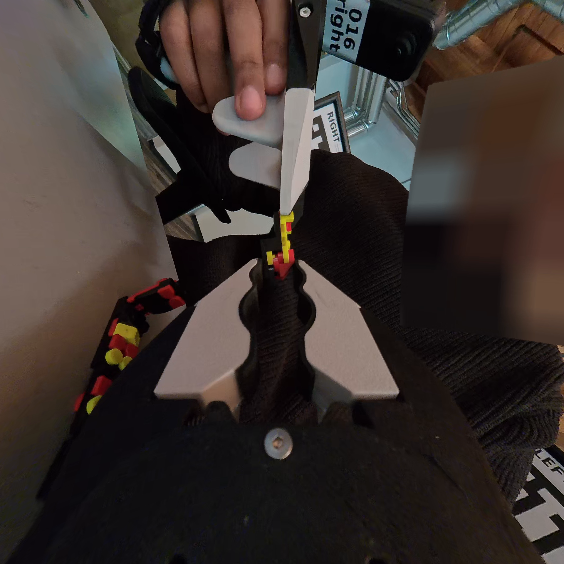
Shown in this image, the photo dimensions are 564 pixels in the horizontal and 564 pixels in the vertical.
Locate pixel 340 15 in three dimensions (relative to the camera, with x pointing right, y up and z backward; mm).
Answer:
(42, 190, -169)

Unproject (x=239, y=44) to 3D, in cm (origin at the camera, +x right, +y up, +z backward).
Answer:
(-2.3, 13.1, -13.0)

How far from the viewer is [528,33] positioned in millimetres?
1932

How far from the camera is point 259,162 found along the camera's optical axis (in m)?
0.18

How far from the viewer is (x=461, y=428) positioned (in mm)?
57

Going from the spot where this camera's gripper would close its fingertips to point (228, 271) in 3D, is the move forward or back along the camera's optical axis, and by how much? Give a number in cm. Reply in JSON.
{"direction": "forward", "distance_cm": 11.8}

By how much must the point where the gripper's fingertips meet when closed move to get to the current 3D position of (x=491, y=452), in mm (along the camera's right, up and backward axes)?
(197, -174, -69)

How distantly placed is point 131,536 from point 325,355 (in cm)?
5.6

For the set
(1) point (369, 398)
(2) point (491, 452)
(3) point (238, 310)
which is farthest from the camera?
(2) point (491, 452)

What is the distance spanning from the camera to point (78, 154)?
0.571 ft

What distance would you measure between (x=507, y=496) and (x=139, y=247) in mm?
403

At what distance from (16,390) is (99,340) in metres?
0.04

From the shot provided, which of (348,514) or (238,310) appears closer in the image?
(348,514)

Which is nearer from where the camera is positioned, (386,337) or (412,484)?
(412,484)

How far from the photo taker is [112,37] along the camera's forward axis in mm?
2927

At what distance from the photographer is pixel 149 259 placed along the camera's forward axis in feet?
0.68

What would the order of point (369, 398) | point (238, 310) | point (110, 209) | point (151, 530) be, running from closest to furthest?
point (151, 530) → point (369, 398) → point (238, 310) → point (110, 209)

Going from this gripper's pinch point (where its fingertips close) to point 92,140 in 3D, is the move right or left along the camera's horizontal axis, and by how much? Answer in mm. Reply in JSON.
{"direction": "left", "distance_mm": 160}

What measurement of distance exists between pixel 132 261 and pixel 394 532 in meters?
0.20

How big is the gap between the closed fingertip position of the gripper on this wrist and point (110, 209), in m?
0.14

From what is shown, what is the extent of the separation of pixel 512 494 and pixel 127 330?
1.191 feet

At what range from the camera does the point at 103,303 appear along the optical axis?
0.14 m

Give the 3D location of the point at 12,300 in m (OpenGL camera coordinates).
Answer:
(-0.106, -0.007, -0.093)

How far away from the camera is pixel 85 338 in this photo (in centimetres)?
11.6

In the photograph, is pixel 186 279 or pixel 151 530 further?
pixel 186 279

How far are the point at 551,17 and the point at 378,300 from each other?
10.406ft

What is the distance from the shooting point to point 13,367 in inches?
3.32
